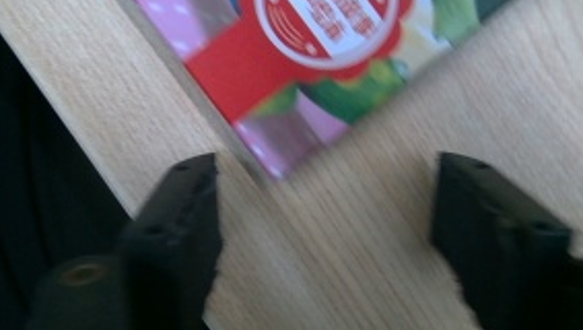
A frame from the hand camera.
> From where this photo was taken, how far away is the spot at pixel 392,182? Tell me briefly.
Looks like 11 centimetres.
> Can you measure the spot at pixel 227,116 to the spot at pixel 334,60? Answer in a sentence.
My estimate is 3 centimetres.
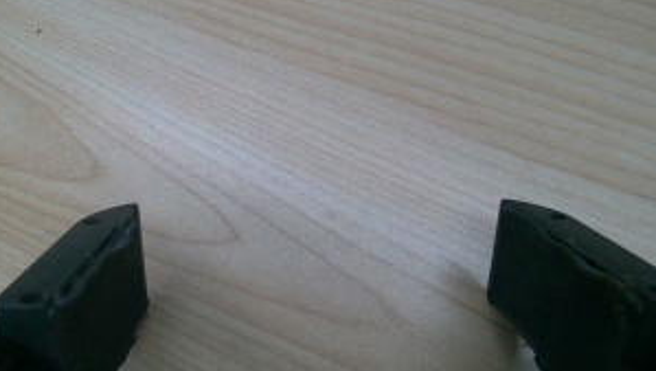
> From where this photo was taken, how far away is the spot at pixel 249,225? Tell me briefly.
Looks like 11 centimetres.
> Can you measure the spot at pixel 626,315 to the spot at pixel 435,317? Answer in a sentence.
My estimate is 4 centimetres.
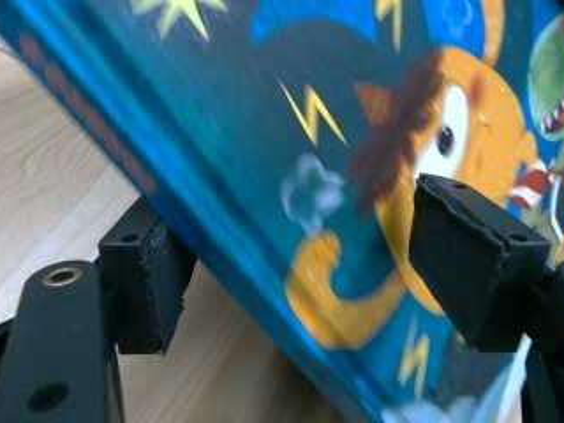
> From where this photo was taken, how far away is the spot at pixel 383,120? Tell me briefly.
Looks like 9 centimetres.
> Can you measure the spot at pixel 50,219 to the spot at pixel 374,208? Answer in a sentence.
My estimate is 16 centimetres.
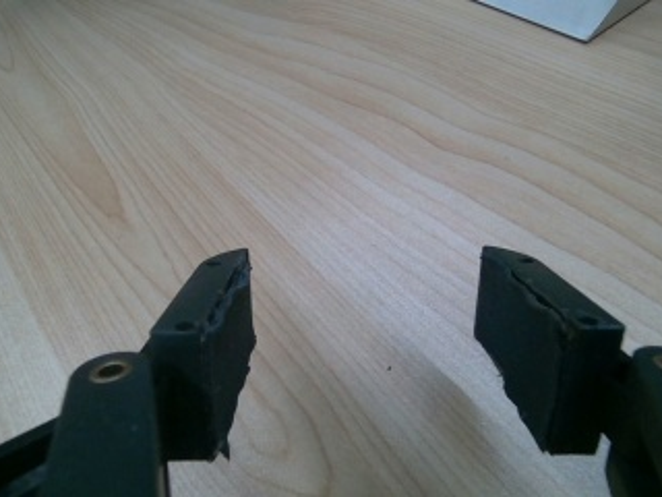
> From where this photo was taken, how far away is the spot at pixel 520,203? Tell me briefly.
Looks like 15 centimetres.
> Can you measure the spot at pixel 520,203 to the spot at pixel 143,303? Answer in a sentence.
My estimate is 13 centimetres.
